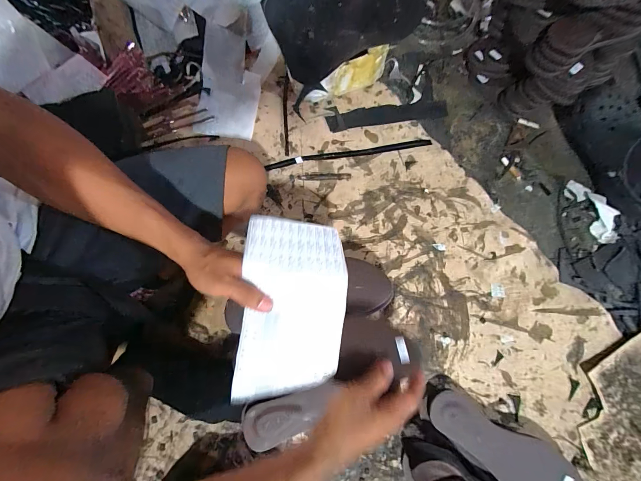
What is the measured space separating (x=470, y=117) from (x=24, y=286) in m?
0.770

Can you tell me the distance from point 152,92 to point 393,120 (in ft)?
1.601

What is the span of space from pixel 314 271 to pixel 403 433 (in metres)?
0.361

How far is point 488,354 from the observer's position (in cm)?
51.7

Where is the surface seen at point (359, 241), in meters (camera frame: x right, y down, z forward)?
(0.074, 0.001, 0.551)

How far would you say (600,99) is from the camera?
513 millimetres

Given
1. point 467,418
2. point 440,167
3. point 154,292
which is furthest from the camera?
point 440,167

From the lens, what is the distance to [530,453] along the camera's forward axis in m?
0.450

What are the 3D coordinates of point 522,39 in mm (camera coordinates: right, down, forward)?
(374, -372, 534)

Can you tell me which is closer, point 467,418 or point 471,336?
point 467,418

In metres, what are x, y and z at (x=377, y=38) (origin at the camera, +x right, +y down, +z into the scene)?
(0.095, -0.334, 0.477)

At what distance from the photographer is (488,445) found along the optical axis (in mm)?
457

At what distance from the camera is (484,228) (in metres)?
0.550

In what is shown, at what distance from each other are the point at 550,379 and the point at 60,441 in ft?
2.180

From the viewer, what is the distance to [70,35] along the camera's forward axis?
0.581 meters

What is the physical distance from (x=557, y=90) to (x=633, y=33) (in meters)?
0.123

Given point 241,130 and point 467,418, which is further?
point 241,130

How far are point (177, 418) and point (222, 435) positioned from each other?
0.084m

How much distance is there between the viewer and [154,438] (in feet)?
1.595

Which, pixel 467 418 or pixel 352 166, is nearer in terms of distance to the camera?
pixel 467 418

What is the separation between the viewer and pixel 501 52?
0.576m

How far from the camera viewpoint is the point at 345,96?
0.604m

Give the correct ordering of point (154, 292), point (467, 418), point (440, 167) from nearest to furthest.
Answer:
point (467, 418)
point (154, 292)
point (440, 167)
